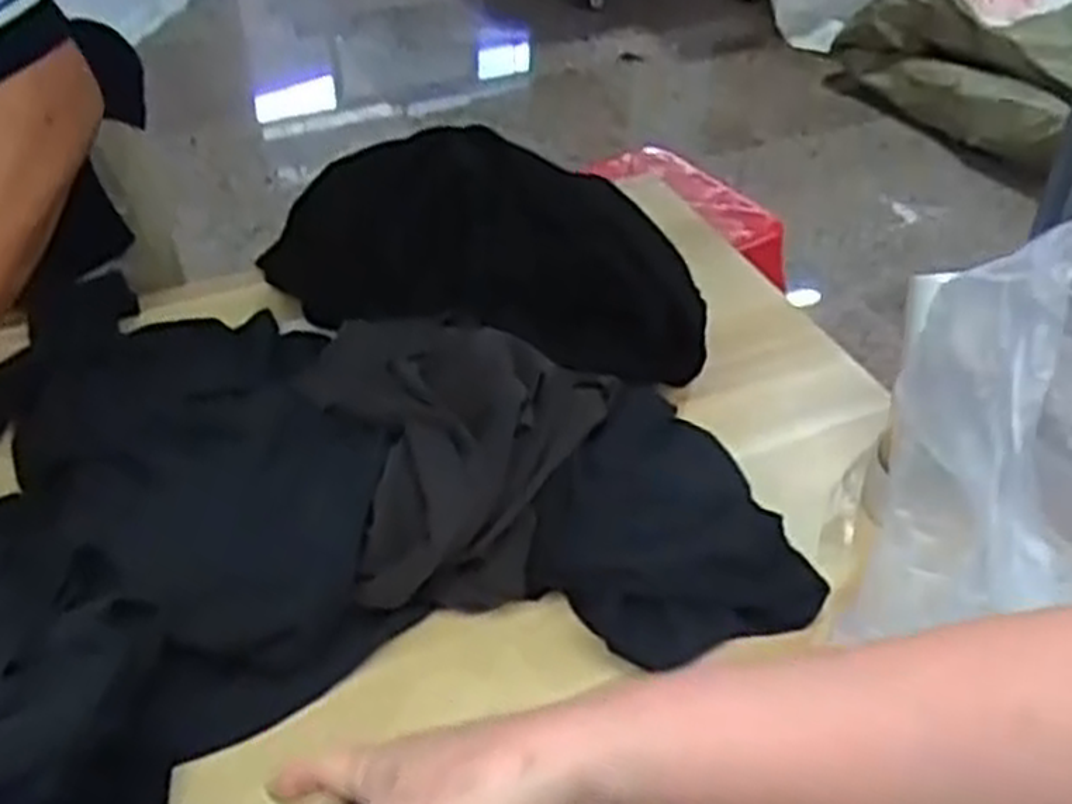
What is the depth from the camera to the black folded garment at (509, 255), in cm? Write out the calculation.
Edges: (256, 261), (704, 339)
True size across the line of sight ≈ 37.9 cm
Apparent size = √((704 − 256)² + (339 − 261)²) = 455 px
Focal length ≈ 1100 px
Depth = focal length × true size ÷ apparent size = 1100 × 37.9 ÷ 455 = 91.6 cm
